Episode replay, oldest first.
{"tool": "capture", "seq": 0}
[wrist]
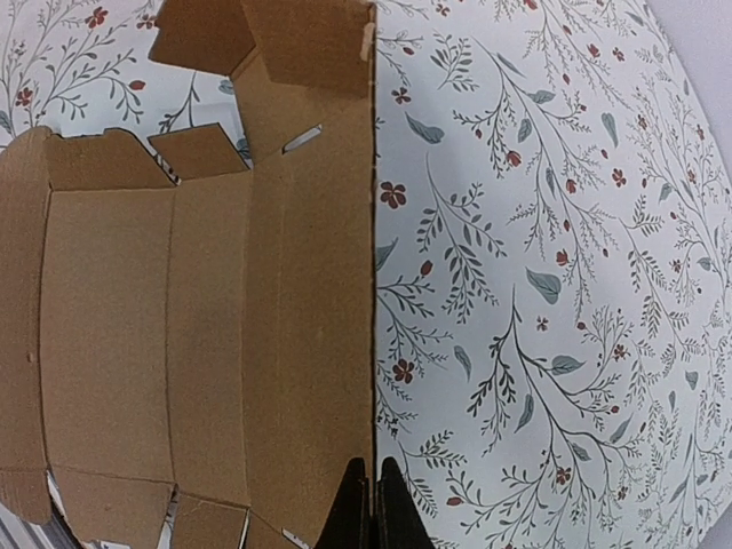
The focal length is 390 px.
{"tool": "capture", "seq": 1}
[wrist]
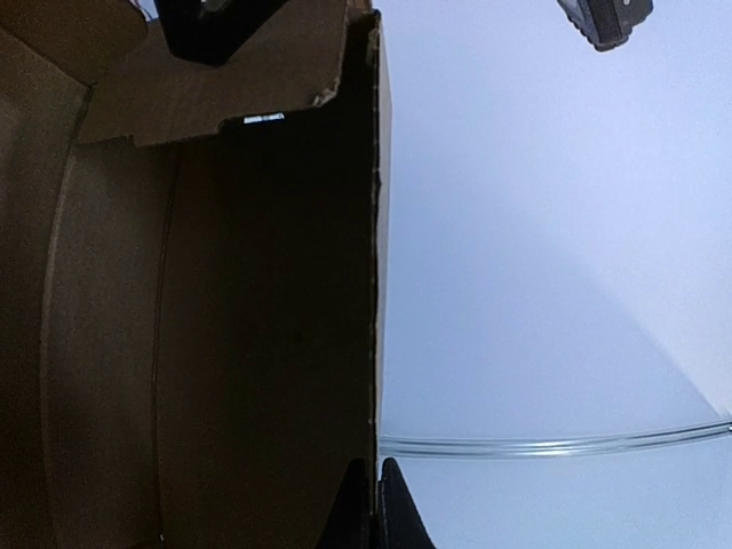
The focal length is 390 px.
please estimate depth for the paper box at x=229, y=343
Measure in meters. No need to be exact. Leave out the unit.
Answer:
0.15
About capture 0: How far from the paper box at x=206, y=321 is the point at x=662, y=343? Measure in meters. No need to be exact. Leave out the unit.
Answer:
0.36
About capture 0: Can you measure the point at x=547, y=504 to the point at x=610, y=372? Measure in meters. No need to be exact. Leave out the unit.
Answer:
0.11
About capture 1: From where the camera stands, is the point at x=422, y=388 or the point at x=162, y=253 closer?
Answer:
point at x=162, y=253
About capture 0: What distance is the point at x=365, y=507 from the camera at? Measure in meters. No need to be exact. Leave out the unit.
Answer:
0.07
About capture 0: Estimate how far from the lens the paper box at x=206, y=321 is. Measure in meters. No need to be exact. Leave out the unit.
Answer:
0.19
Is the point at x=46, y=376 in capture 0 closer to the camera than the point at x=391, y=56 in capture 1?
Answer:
yep
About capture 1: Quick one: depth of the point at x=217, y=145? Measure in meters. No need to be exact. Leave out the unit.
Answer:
0.16
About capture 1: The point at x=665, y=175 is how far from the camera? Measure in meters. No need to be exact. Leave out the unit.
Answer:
0.54
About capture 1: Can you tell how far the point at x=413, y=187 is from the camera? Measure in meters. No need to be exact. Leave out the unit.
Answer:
0.64
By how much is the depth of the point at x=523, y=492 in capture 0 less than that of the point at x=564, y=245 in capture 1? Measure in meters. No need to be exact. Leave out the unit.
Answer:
0.38
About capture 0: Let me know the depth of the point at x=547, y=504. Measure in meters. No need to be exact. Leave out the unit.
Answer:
0.24
